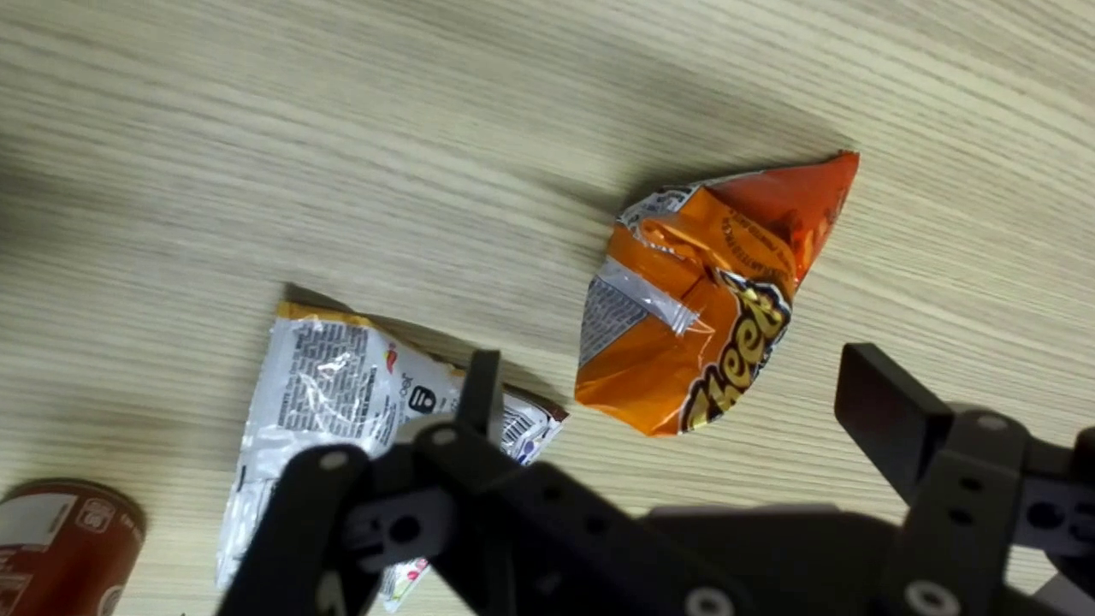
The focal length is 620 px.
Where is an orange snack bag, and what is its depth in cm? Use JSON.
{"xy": [716, 242], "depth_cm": 19.4}
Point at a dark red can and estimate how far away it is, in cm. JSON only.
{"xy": [70, 520], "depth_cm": 24.4}
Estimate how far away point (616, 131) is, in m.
0.220
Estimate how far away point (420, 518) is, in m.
0.105
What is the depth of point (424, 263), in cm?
23.5
